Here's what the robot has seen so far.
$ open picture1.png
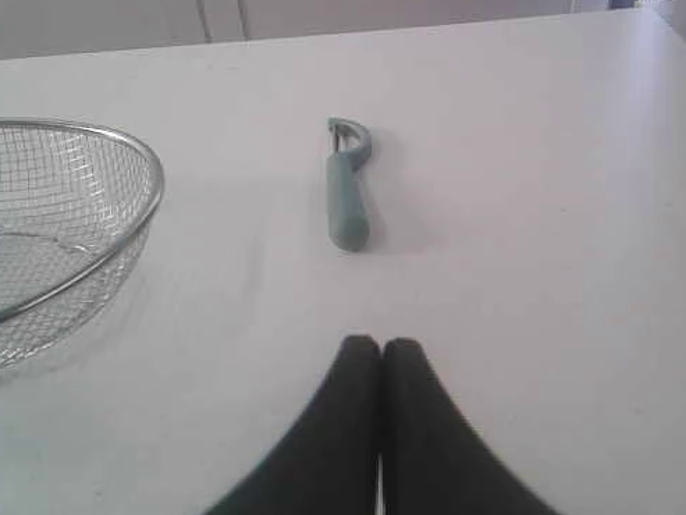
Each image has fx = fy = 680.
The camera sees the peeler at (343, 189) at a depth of 42.7 cm.
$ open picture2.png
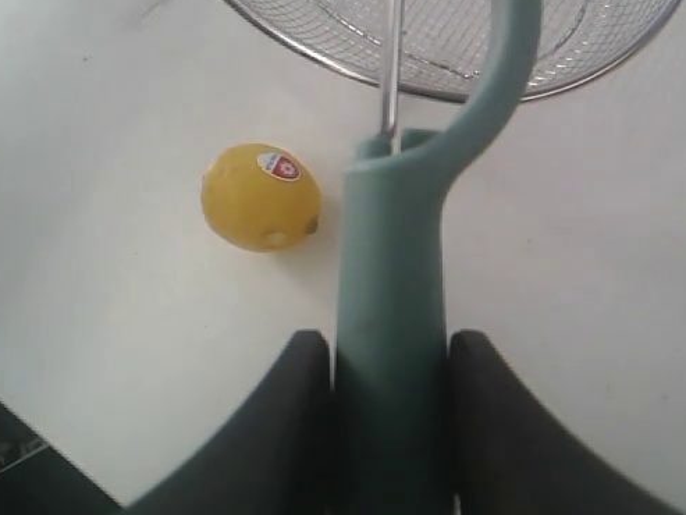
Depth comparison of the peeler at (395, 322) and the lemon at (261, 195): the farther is the lemon.
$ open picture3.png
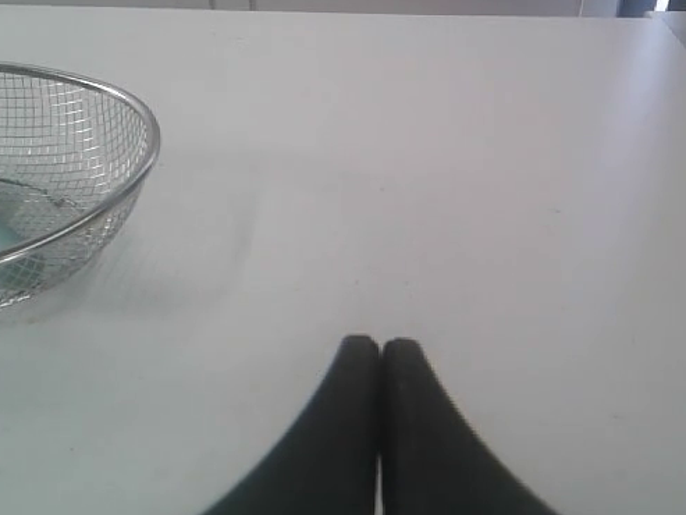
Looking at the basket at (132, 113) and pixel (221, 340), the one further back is the basket at (132, 113).
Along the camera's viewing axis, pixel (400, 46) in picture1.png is 64.6 cm out.
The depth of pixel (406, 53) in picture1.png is 63.1 cm.
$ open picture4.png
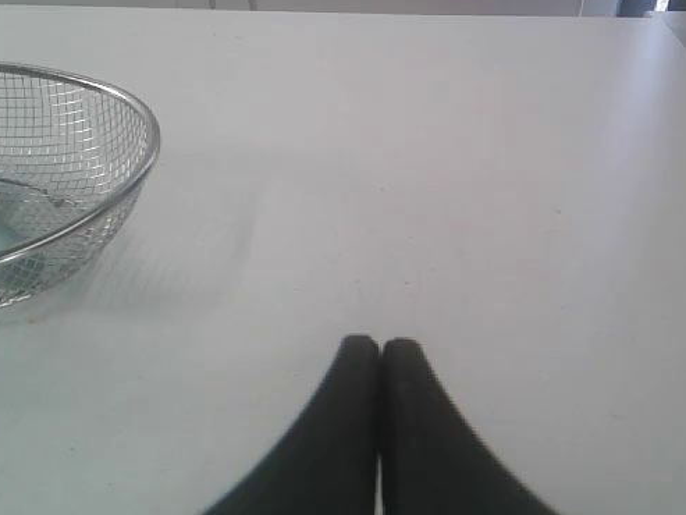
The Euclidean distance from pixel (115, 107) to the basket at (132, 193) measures 9.1 cm.
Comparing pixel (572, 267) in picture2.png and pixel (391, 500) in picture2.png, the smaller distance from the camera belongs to pixel (391, 500) in picture2.png.
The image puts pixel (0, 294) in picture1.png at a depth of 41.2 cm.
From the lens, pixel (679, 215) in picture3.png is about 40.6 cm away.
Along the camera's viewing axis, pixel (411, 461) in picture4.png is 8.0 cm out.
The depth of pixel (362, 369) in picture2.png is 10.4 cm.
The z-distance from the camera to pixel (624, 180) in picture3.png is 43.7 cm.
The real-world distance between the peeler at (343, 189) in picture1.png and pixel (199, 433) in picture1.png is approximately 17.5 cm.
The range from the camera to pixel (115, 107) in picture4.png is 40.6 cm.
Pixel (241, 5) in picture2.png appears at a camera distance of 35.6 cm.
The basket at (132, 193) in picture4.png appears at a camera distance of 34.1 cm.
